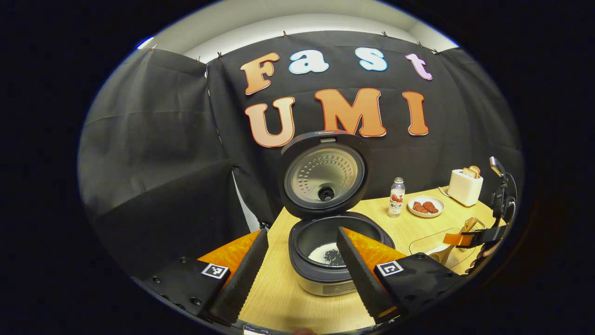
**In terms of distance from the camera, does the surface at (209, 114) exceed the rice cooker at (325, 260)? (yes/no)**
yes

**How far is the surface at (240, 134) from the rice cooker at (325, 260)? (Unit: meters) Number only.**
0.893

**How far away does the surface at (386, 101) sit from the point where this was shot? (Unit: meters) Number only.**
0.595

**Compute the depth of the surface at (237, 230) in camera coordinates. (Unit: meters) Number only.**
0.900

